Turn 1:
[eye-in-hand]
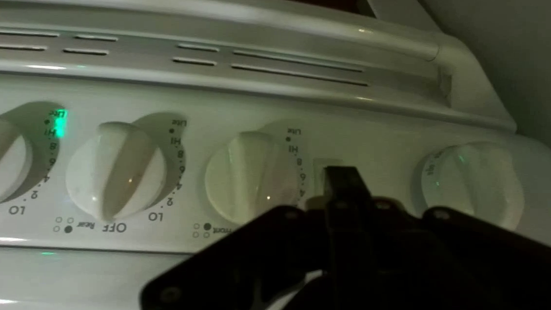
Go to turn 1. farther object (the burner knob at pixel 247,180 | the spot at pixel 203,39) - The spot at pixel 203,39.
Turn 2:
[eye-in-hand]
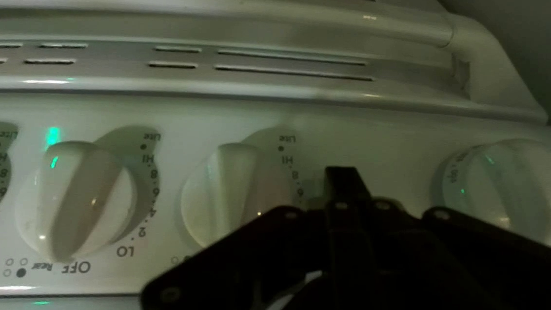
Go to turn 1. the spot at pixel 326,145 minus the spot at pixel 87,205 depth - 2 inches.
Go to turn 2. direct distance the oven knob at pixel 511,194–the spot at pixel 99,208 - 7 inches.
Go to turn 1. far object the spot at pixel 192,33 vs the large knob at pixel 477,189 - The spot at pixel 192,33.
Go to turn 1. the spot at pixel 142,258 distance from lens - 7 inches.
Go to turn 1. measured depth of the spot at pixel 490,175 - 8 inches.
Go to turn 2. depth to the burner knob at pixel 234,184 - 6 inches.
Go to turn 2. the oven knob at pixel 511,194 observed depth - 6 inches.
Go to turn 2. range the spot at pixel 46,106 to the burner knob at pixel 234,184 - 5 inches.
